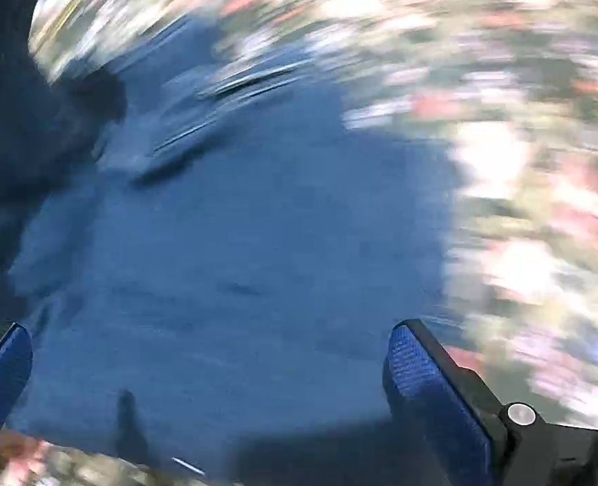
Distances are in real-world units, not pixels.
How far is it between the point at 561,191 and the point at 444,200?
0.083 m

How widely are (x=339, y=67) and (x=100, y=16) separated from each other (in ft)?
0.988

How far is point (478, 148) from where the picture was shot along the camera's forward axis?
242 millimetres

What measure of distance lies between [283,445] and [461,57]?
0.256 meters

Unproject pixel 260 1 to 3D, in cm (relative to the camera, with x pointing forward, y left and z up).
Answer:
(38.5, 3.0, 24.6)

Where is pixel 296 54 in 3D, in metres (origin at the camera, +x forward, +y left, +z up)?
(0.281, -0.002, 0.132)

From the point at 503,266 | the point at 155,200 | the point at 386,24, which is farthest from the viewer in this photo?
the point at 386,24

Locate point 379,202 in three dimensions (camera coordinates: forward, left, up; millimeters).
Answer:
(224, -43, 21)

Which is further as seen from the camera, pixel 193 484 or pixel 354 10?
pixel 354 10

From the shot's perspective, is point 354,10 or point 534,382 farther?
point 354,10

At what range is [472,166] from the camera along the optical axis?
9.39 inches

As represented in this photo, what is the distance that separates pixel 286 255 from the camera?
0.218 meters

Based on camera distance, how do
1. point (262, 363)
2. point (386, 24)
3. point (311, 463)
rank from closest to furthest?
point (311, 463)
point (262, 363)
point (386, 24)

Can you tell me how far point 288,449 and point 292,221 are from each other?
11.5 cm

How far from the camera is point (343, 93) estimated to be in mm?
263

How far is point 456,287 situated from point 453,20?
205mm

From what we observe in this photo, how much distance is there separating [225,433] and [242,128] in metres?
0.175

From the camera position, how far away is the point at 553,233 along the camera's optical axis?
22.2cm

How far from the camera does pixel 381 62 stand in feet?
0.864

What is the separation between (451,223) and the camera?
22.3cm

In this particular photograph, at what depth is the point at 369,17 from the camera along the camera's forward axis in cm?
28.6

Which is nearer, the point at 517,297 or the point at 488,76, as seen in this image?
the point at 517,297

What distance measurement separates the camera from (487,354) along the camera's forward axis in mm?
191
